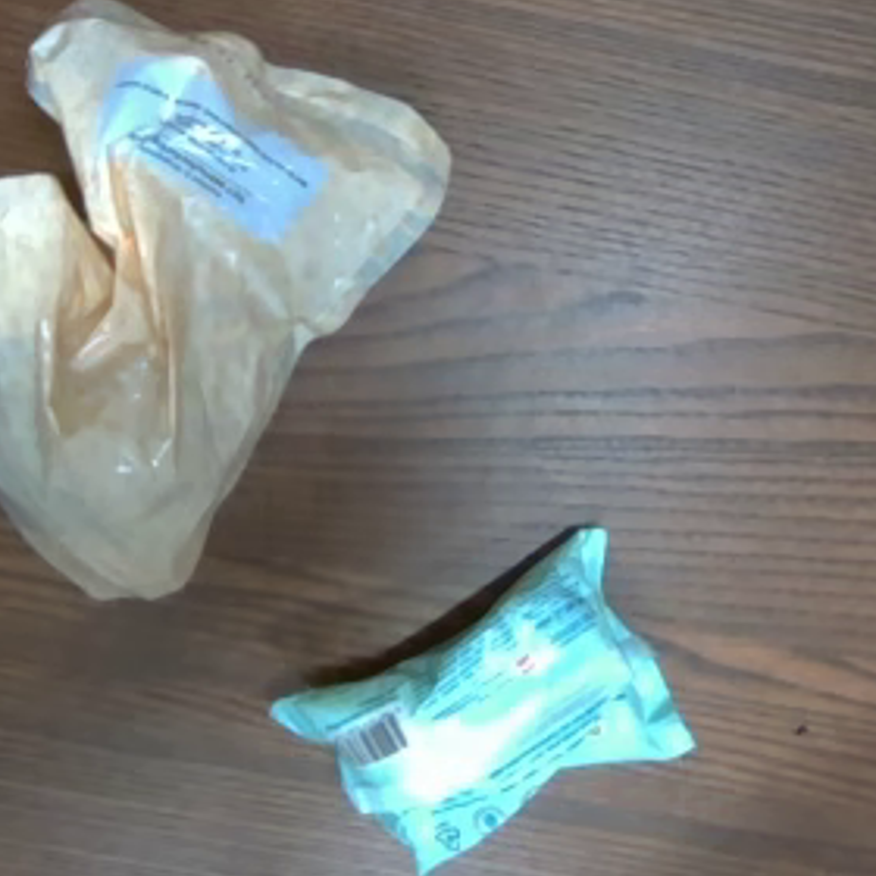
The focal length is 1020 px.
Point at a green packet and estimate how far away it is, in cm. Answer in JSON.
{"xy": [536, 699], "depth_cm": 34.0}
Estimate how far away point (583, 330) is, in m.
0.37
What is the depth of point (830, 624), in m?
0.39
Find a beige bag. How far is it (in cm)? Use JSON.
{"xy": [98, 342], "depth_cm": 30.7}
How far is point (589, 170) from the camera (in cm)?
37.1
